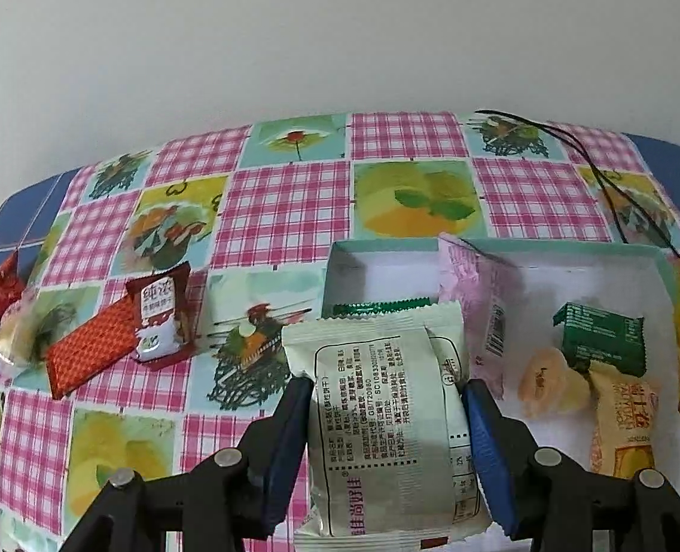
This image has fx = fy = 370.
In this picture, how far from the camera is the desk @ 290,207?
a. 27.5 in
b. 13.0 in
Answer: b.
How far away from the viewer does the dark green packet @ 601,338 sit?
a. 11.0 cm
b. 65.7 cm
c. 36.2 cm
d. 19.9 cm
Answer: d.
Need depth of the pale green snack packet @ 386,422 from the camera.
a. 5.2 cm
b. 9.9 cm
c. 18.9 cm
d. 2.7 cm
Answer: b.
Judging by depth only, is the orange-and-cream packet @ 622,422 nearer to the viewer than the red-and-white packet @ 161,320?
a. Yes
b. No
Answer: a.
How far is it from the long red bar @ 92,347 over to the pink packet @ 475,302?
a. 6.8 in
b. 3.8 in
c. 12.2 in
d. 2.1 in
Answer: c.
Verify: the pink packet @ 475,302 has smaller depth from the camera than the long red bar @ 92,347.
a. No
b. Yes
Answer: b.
